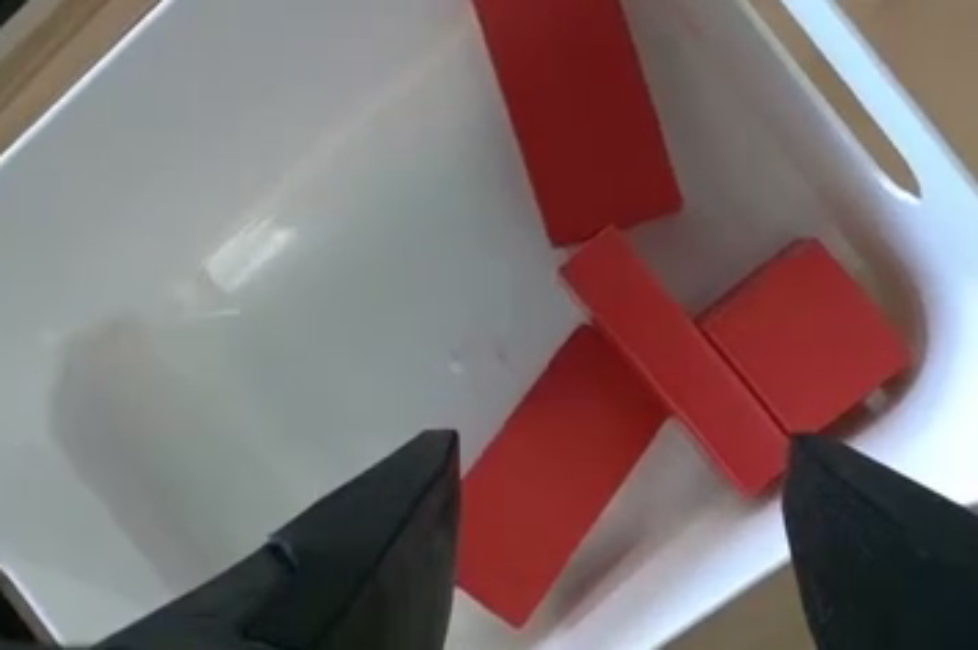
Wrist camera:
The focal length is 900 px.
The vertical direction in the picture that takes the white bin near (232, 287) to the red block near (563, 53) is up.
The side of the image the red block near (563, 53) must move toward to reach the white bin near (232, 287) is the left.
